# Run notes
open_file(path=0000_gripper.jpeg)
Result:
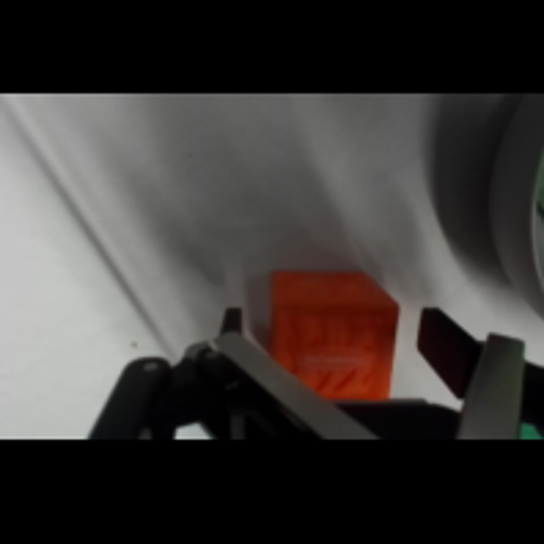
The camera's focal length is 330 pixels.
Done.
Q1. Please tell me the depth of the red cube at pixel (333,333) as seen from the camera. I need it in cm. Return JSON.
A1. {"answer_cm": 14.7}

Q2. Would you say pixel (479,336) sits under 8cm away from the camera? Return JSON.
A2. {"answer": false}

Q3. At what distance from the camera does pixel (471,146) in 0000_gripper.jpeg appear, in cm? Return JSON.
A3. {"answer_cm": 17.7}

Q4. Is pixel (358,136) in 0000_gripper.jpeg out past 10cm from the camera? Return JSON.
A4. {"answer": true}

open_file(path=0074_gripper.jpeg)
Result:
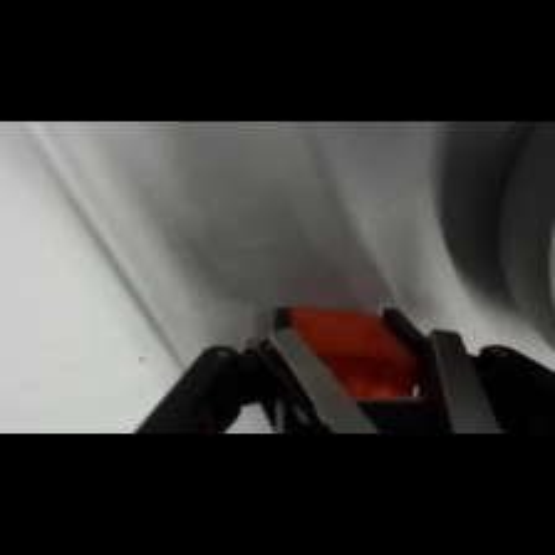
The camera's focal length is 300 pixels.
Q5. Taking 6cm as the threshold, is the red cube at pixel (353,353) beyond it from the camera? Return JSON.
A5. {"answer": true}

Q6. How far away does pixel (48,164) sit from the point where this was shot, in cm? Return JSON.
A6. {"answer_cm": 15.7}

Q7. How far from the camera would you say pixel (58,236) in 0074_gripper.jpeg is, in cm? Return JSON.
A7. {"answer_cm": 16.6}

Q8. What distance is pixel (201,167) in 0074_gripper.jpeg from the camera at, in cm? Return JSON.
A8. {"answer_cm": 15.7}

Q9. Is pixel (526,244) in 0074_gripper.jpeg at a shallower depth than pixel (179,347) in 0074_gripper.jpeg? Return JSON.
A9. {"answer": true}

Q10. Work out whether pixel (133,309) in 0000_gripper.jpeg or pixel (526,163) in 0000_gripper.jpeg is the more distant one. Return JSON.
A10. {"answer": "pixel (133,309) in 0000_gripper.jpeg"}

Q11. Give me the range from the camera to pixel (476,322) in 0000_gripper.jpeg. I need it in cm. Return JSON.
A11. {"answer_cm": 20.3}

